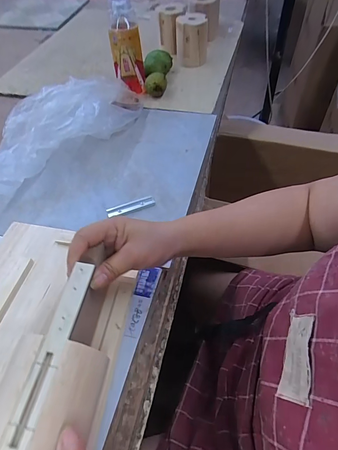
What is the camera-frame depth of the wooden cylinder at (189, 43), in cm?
82.5
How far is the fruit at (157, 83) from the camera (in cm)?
73.5
